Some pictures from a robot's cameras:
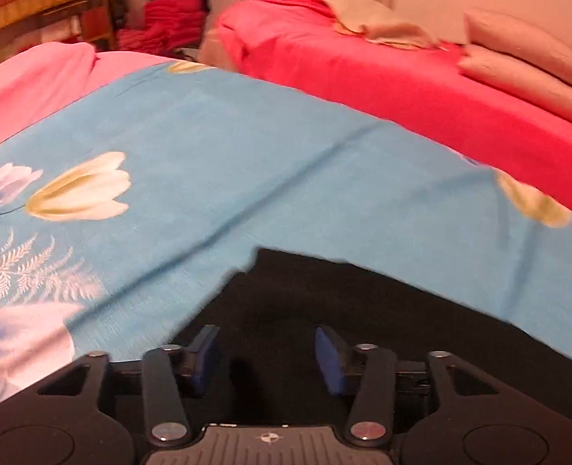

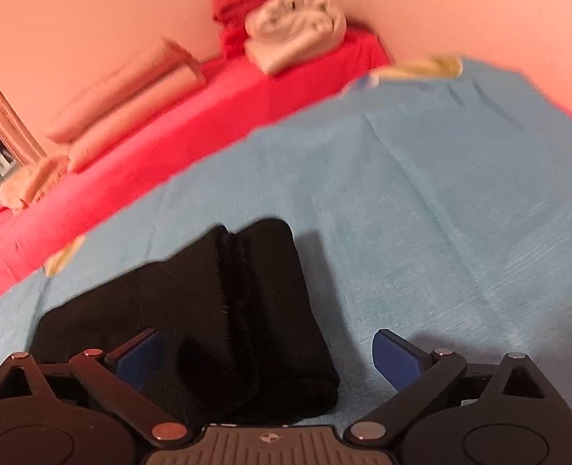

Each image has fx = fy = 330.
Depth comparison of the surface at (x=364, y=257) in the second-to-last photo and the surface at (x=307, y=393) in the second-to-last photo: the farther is the surface at (x=364, y=257) in the second-to-last photo.
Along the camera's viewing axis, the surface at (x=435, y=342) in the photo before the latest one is six inches out.
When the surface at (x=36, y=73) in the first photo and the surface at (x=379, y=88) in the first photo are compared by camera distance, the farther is the surface at (x=379, y=88) in the first photo.
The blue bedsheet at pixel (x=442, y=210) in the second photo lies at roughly eight inches from the camera.
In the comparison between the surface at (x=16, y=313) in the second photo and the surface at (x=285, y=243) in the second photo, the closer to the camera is the surface at (x=285, y=243) in the second photo.
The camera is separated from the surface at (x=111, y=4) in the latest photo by forty inches.
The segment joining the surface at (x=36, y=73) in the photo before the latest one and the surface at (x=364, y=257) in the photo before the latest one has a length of twenty-nine inches.
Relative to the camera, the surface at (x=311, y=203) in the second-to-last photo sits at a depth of eleven inches.
